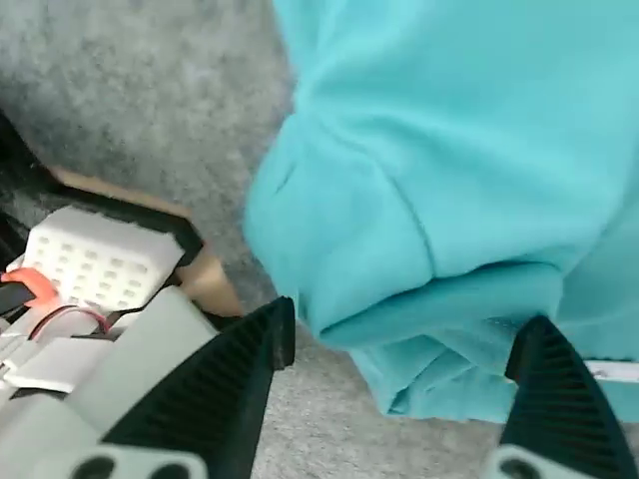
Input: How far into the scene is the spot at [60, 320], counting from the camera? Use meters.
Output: 0.187 m
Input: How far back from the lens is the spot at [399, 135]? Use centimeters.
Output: 11.6 cm
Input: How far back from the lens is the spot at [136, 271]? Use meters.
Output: 0.171 m
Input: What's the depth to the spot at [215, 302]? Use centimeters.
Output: 19.0 cm
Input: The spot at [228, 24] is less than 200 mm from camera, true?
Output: Yep
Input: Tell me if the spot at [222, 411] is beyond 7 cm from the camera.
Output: Yep
